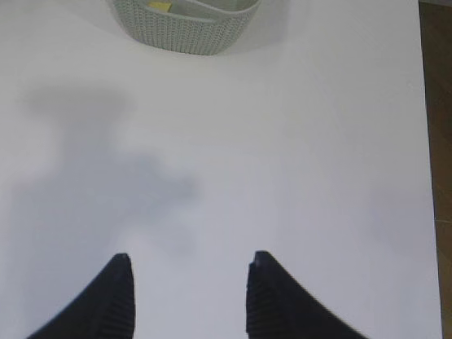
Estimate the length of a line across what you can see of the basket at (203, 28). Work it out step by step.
Actual size ~ 12.8 cm
Opposite edges: (125, 27), (244, 27)
Apparent size = 244 - 125 = 119 px
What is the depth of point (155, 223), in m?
0.393
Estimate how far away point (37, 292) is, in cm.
36.5
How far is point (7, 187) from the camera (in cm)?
38.6
